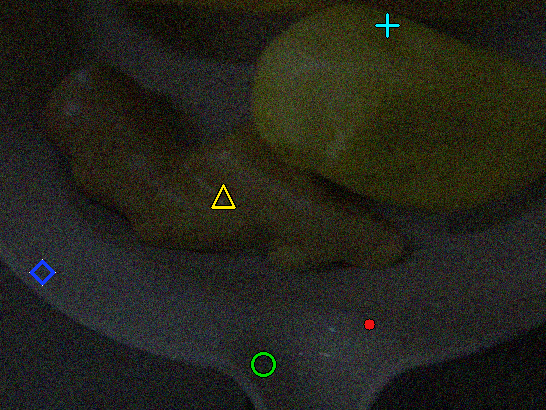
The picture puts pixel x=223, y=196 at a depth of 13.2 centimeters.
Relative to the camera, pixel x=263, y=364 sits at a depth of 10.7 centimeters.
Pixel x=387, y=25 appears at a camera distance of 10.8 centimeters.
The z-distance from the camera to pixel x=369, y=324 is 11.6 centimeters.
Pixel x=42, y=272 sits 10.8 centimeters from the camera.
